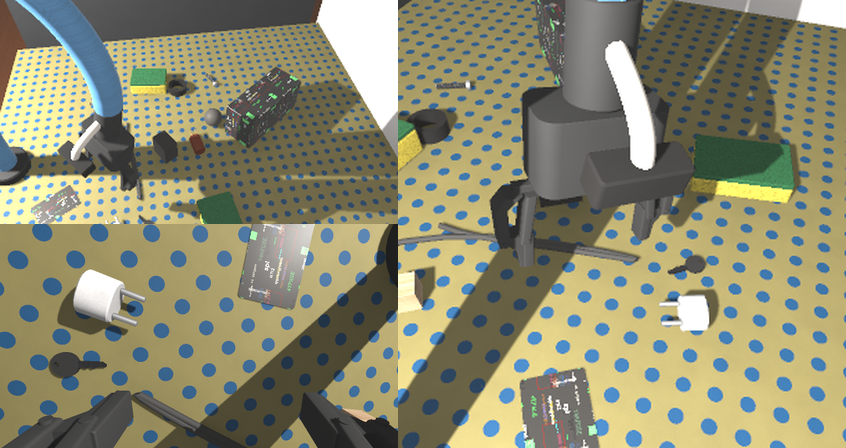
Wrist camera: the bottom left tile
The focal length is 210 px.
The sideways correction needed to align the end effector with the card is 5 cm right.
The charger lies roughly 10 cm from the fingertips.
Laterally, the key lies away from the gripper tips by 11 cm left.
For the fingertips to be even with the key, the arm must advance 6 cm.
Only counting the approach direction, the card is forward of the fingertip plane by 10 cm.
